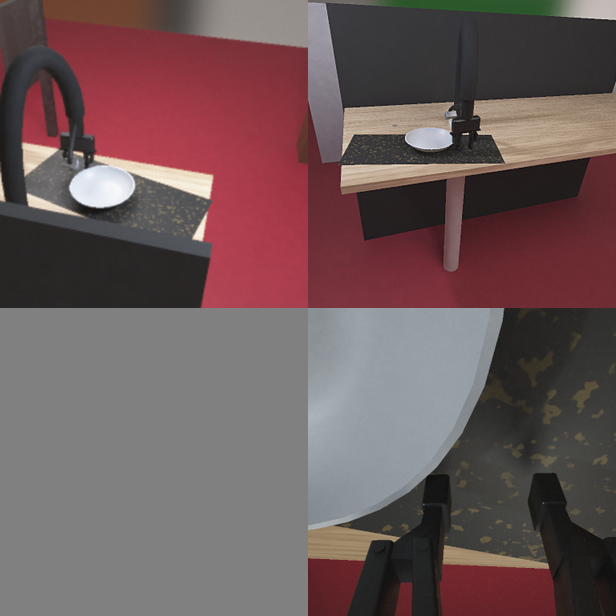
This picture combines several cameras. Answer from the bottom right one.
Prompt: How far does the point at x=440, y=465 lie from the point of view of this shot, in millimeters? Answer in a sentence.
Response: I'd say 131 millimetres.

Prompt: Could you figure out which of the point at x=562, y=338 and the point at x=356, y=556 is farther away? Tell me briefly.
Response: The point at x=356, y=556, I'd say.

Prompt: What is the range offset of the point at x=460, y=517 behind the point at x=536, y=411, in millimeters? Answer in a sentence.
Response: The point at x=460, y=517 is 49 millimetres farther back.

